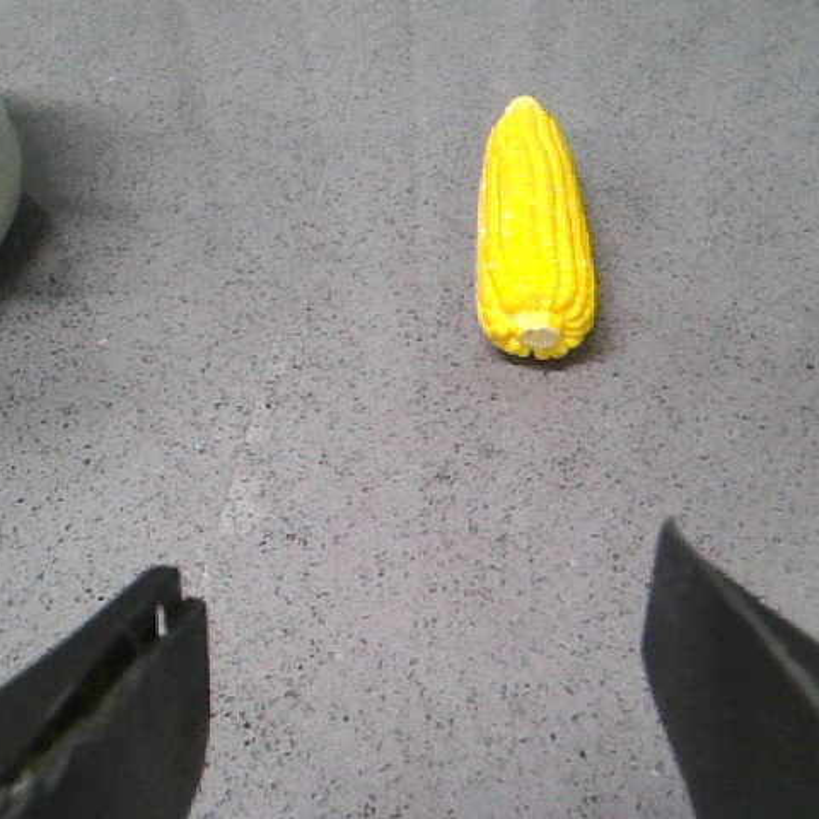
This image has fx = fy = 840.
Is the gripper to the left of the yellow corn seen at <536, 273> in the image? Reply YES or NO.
YES
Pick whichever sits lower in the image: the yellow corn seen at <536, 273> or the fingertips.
the fingertips
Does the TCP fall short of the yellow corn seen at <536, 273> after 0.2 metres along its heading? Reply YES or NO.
YES
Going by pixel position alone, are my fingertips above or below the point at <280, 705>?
above
